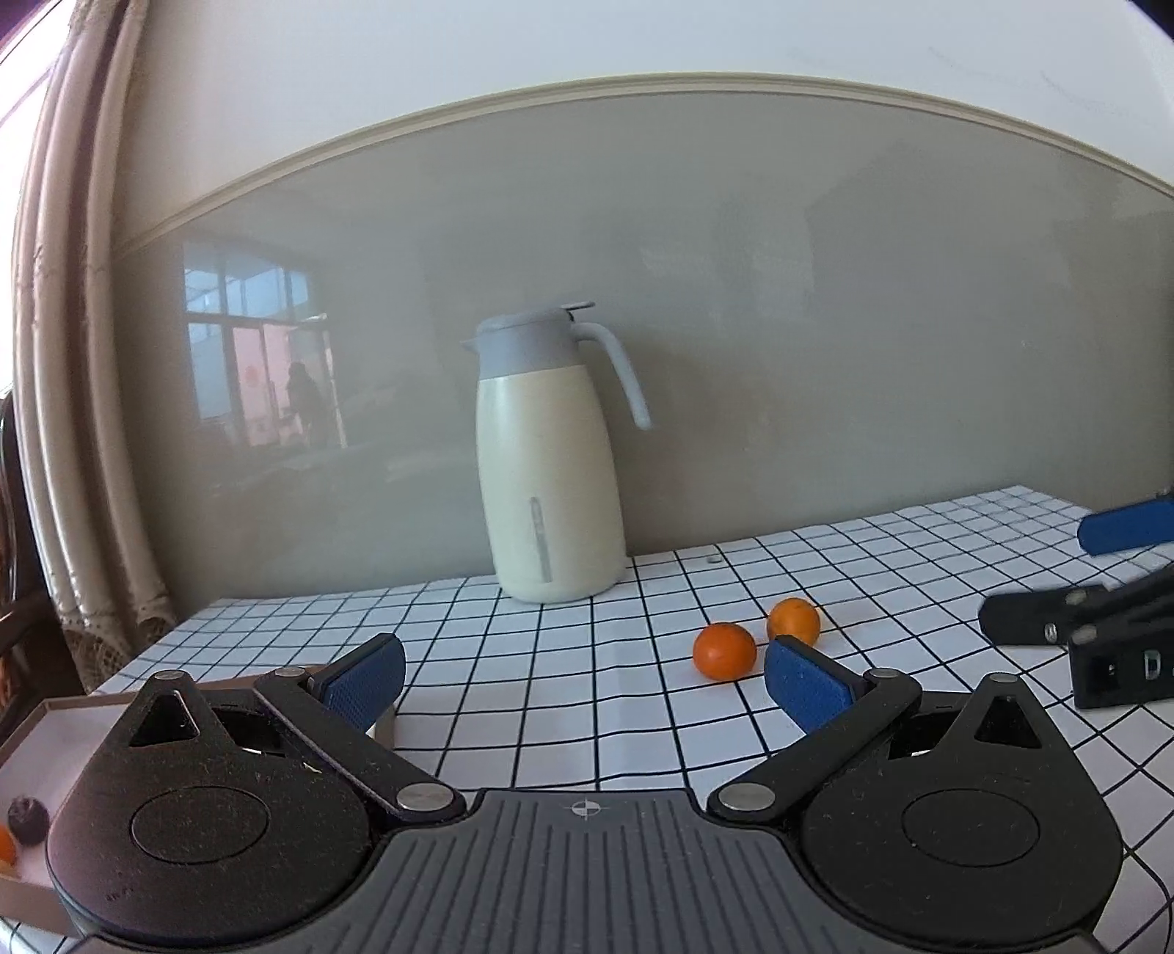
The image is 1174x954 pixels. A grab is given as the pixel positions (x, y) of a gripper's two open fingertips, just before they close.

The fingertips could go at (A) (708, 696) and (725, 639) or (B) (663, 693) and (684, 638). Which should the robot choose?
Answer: A

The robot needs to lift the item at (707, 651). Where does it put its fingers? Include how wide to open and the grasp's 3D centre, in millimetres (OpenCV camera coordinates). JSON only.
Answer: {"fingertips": [[683, 667], [768, 663]], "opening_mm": 57, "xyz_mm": [95, 107, 350]}

